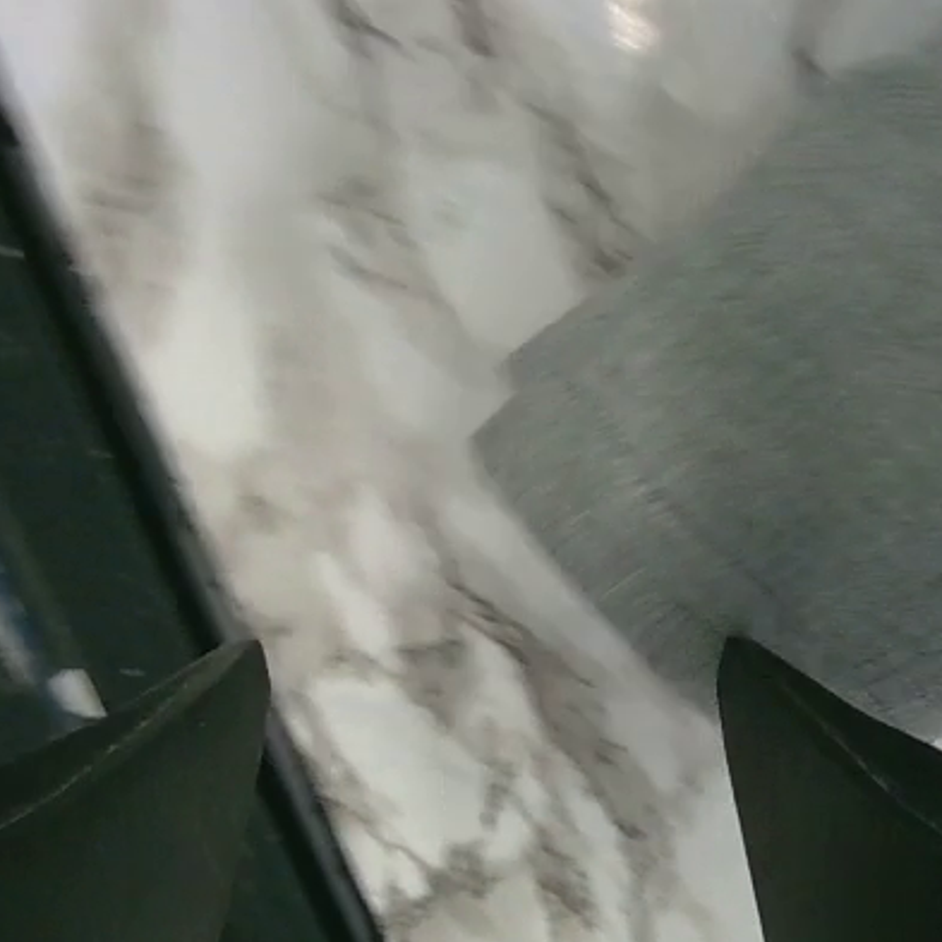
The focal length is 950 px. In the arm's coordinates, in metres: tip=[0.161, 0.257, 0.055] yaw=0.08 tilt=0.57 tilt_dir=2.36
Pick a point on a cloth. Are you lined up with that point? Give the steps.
Cloth: pixel (931, 425)
Where the gripper would land: (569, 567)
Gap right in the image ≈ 0.058 m
Gap up in the image ≈ 0.036 m
Image right, in the arm's axes = (cos(yaw), sin(yaw)) = (cos(0.08), sin(0.08)) = (0.997, 0.080)
Image up, in the arm's axes = (-sin(yaw), cos(yaw)) = (-0.080, 0.997)
Move = gap right * image right + gap up * image up = 0.058 * (0.997, 0.080) + 0.036 * (-0.080, 0.997) = (0.055, 0.041) m
Goal = tip + move = (0.161, 0.257) + (0.055, 0.041) = (0.216, 0.298) m
Distance to move = sqrt(0.055^2 + 0.041^2) = 0.069 m
Lined up (within 0.02 m)? 0.069 >= 0.02, so no
